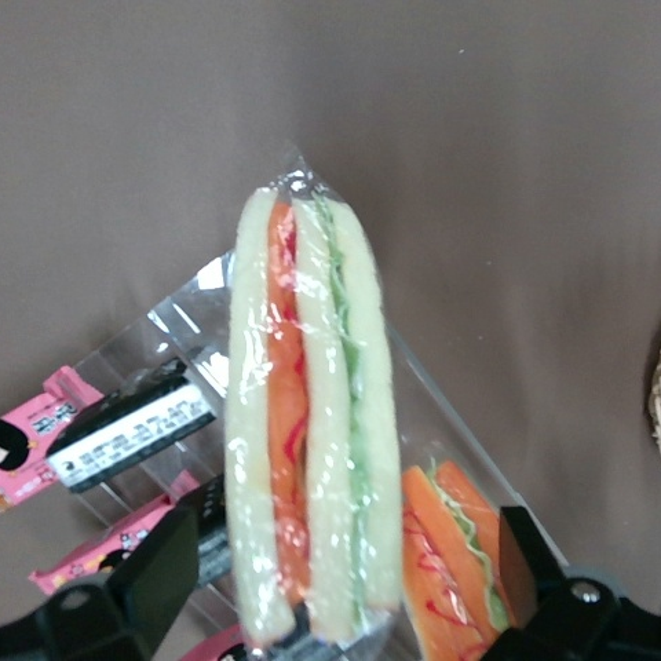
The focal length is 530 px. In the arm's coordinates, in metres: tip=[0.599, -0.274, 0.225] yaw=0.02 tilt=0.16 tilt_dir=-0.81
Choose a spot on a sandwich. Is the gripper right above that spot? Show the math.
Sandwich: pixel (309, 428)
Spot straight below the gripper: (352, 513)
Gap right in the image ≈ -0.012 m
Gap up in the image ≈ 0.023 m
Image right, in the arm's axes = (cos(yaw), sin(yaw)) = (cos(0.02), sin(0.02)) = (1.000, 0.020)
Image up, in the arm's axes = (-sin(yaw), cos(yaw)) = (-0.020, 1.000)
Move = gap right × image right + gap up × image up = -0.012 × (1.000, 0.020) + 0.023 × (-0.020, 1.000) = (-0.012, 0.023) m
Target = tip + move = (0.599, -0.274) + (-0.012, 0.023) = (0.587, -0.251) m
Length of the move = √((-0.012)² + 0.023²) = 0.026 m
Lined up (within 0.02 m)? 0.026 ≥ 0.02, so no
